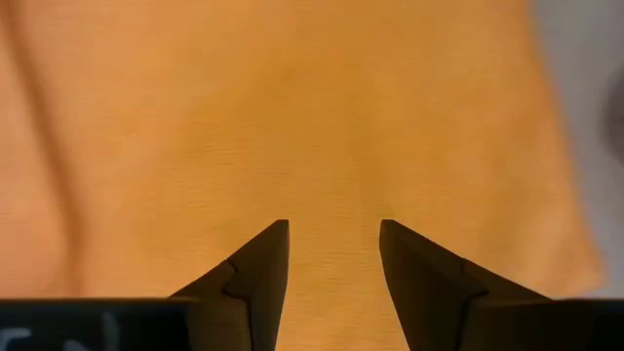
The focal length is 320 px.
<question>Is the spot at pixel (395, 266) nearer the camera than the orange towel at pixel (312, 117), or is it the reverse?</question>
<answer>The spot at pixel (395, 266)</answer>
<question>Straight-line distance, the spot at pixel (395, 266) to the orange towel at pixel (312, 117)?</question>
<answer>76mm</answer>
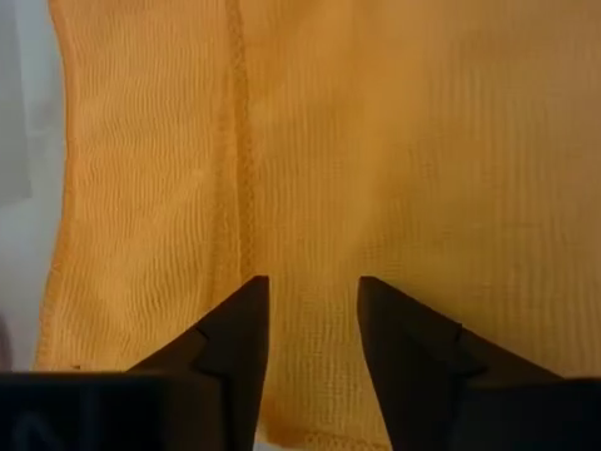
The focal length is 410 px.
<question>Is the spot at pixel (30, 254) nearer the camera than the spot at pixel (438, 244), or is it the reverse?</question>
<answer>The spot at pixel (438, 244)</answer>
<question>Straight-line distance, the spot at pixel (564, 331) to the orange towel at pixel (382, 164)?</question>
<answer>61mm</answer>
